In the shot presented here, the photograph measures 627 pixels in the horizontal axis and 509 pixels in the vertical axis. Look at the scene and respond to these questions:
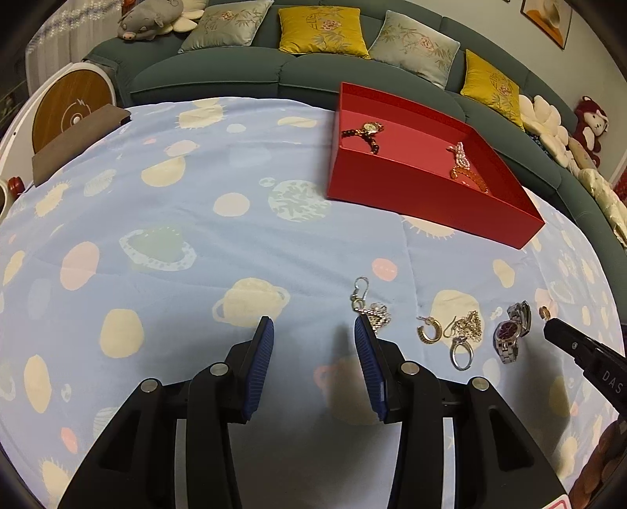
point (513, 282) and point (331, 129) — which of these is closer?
point (513, 282)

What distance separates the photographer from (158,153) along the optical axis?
0.212 metres

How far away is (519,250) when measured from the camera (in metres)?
0.211

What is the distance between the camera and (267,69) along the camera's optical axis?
640mm

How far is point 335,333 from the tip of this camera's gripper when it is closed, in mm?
14

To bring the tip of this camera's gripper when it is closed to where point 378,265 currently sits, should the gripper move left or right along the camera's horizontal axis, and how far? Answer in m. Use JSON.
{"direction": "right", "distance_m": 0.045}

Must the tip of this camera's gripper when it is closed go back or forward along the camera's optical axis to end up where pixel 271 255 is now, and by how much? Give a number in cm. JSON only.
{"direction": "forward", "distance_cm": 2.8}

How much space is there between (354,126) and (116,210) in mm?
304

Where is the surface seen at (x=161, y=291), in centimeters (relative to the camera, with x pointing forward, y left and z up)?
(13.0, 9.7, -1.8)

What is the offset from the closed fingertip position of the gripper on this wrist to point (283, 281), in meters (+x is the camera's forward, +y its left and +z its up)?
(0.019, 0.019, 0.024)

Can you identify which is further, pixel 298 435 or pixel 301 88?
pixel 301 88

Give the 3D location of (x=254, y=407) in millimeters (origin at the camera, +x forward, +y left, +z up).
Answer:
(74, 22, -52)

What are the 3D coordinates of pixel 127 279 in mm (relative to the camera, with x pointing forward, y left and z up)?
(129, 128, -11)

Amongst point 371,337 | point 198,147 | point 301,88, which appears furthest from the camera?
point 301,88

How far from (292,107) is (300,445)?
0.388 meters

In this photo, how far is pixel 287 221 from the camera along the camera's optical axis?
0.178m

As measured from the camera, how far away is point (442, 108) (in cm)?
66.7

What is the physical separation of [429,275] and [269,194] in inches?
5.61

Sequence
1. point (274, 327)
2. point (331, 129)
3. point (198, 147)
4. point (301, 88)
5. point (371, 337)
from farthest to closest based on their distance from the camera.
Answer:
point (301, 88) > point (331, 129) > point (198, 147) > point (274, 327) > point (371, 337)

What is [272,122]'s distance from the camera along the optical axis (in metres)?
0.271

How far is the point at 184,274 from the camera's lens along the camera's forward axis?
0.461 feet

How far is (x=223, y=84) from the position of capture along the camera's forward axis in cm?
65.4

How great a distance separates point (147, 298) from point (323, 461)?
13.9 cm

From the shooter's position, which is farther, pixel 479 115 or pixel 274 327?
pixel 479 115

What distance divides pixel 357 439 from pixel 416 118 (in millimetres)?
419

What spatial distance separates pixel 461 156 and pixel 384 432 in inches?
14.57

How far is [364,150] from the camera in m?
0.257
